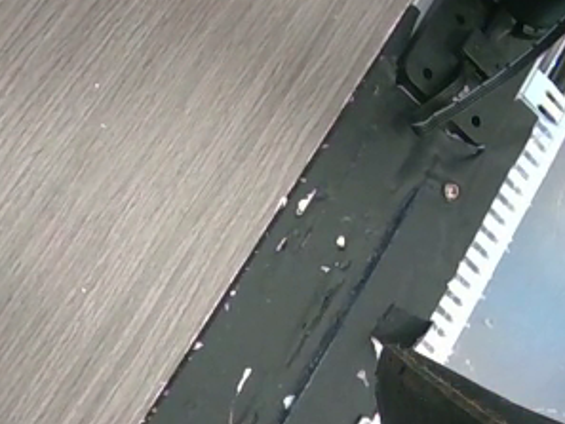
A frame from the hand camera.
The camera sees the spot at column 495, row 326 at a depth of 43.9 cm.
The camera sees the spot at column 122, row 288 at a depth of 33.5 cm.
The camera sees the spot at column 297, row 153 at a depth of 38.7 cm.
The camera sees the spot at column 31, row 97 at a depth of 32.2 cm.
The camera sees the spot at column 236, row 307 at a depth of 36.3 cm.
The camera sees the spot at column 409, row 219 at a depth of 41.4 cm.
